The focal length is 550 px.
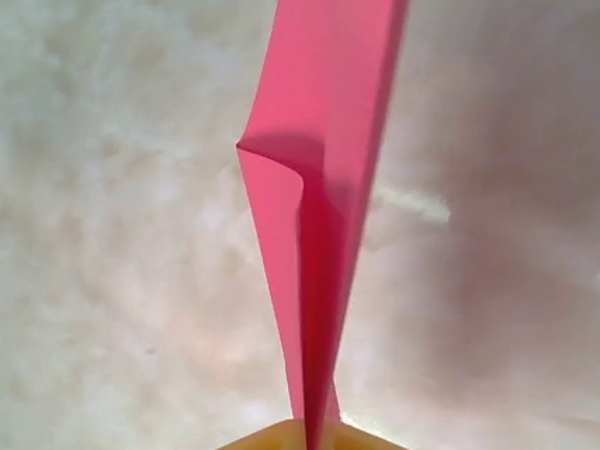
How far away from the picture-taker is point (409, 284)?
0.19m

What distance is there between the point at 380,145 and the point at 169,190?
0.12 m

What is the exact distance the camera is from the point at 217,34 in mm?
251

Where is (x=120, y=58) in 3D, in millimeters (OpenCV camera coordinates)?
(-94, -87, 290)

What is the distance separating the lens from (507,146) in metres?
0.17

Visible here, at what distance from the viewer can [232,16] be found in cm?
24.6

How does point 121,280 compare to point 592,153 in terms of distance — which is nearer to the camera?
point 592,153

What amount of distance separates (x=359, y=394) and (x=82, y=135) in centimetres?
20.8

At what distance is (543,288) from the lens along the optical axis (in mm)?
167

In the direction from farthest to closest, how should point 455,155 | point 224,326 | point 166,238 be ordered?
1. point 166,238
2. point 224,326
3. point 455,155

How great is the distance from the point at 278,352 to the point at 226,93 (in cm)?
11.4

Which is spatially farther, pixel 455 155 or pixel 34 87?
pixel 34 87

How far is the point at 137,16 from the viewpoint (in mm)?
284

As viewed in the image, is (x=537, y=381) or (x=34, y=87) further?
(x=34, y=87)

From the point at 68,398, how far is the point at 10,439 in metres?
0.07

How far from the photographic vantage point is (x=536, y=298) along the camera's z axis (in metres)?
0.17

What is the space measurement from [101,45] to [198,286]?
14.6 centimetres

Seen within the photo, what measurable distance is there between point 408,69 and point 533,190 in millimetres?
62

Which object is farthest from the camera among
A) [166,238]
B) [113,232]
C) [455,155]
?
[113,232]

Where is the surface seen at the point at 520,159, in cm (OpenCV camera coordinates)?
(6.9, -2.0, 17.3)

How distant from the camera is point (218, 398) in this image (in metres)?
0.24

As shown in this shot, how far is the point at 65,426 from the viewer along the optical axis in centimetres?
30.4

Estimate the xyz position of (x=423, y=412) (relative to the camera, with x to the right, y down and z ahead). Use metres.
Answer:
(0.042, 0.064, 0.187)
